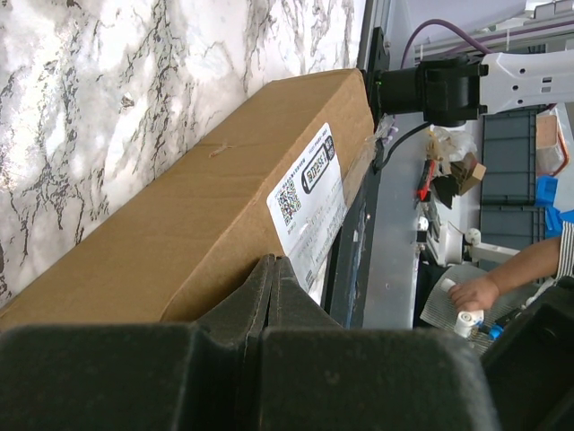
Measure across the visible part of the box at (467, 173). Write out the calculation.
Actual size ≈ 14.8 cm
Edges: (459, 162), (475, 185)
Apparent size = sqrt((475 - 459)^2 + (185 - 162)^2) = 28 px
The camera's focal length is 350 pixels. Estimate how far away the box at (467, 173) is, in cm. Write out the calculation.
Distance = focal length * actual size / apparent size = 350 * 14.8 / 28 = 185.0 cm
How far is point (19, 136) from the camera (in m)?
0.13
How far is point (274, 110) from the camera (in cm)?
21.2
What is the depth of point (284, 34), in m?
0.30
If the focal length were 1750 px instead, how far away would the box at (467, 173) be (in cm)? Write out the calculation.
Distance = focal length * actual size / apparent size = 1750 * 14.8 / 28 = 925.0 cm
